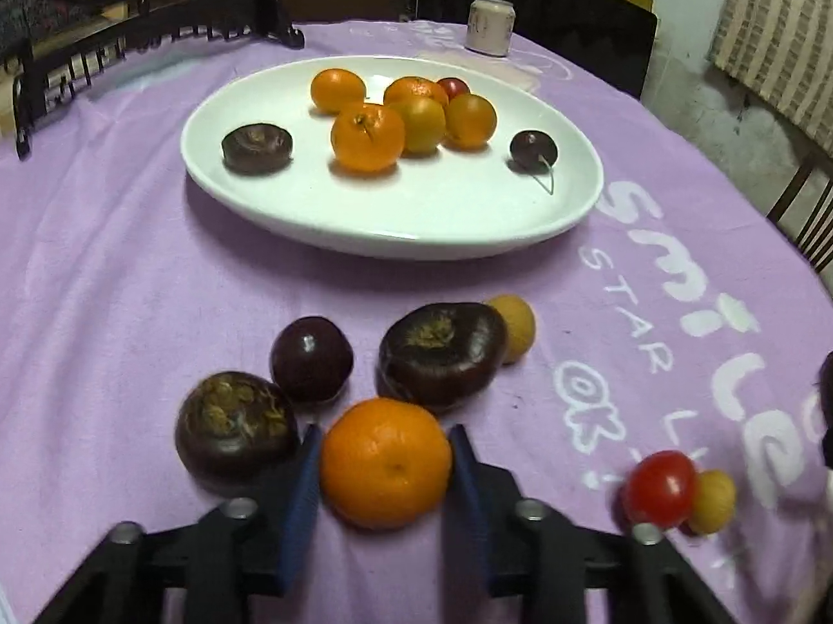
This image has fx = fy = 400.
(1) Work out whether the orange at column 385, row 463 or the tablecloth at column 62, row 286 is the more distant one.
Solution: the tablecloth
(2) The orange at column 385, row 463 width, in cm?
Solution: ~3.7 centimeters
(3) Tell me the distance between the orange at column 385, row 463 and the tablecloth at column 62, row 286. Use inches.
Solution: ~7.3 inches
